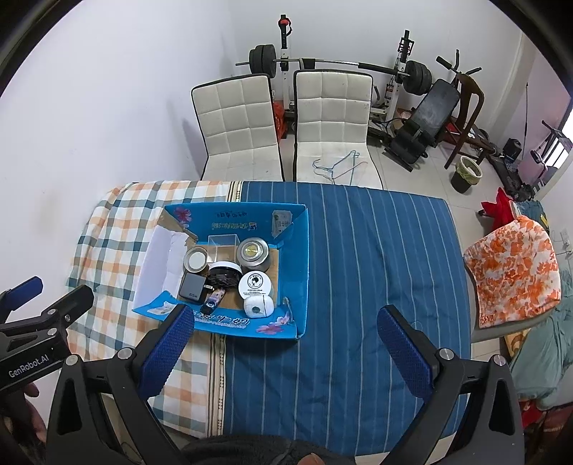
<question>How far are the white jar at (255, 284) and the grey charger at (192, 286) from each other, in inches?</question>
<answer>Around 5.7 inches, point to point.</answer>
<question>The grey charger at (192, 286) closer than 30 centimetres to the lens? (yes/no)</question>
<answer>No</answer>
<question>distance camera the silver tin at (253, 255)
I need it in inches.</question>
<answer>The depth is 17.6 inches.</answer>
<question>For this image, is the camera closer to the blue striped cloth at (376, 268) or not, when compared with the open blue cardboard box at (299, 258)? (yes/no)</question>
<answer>No</answer>
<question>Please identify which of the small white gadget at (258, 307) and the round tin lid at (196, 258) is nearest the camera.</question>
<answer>Pretty sure it's the small white gadget.</answer>
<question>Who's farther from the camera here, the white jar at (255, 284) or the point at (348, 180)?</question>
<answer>The point at (348, 180), I'd say.</answer>
